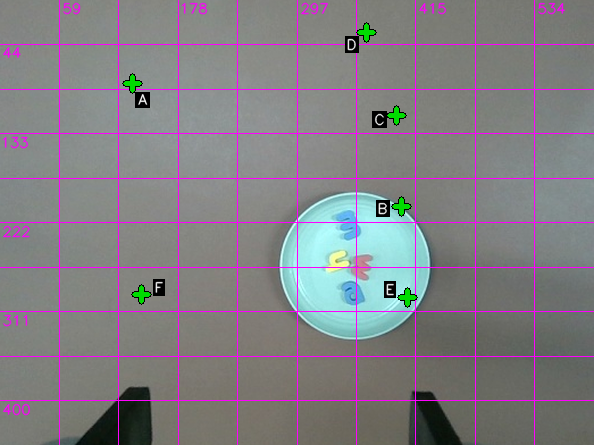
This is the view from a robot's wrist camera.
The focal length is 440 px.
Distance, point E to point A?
around 47.8 centimetres
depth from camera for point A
around 61.7 centimetres
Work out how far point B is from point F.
around 39.1 centimetres
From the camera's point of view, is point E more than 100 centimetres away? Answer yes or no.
no
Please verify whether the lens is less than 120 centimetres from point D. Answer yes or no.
yes
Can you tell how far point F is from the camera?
around 63.7 centimetres
